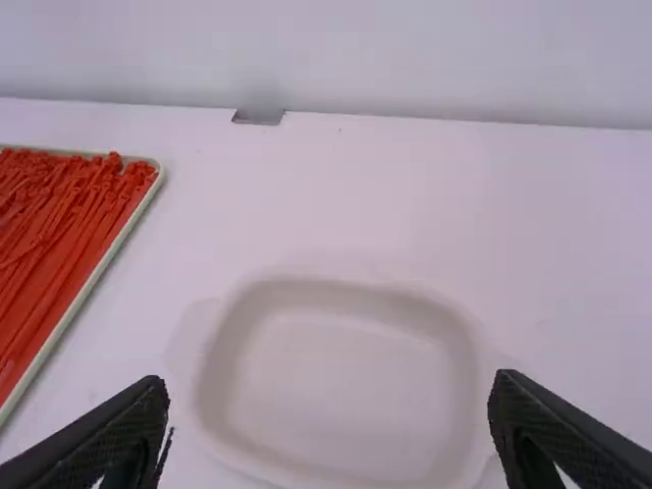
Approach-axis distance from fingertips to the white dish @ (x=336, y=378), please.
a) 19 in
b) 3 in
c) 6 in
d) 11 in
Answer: c) 6 in
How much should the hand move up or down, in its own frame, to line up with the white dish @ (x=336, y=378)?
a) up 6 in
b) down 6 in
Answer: b) down 6 in
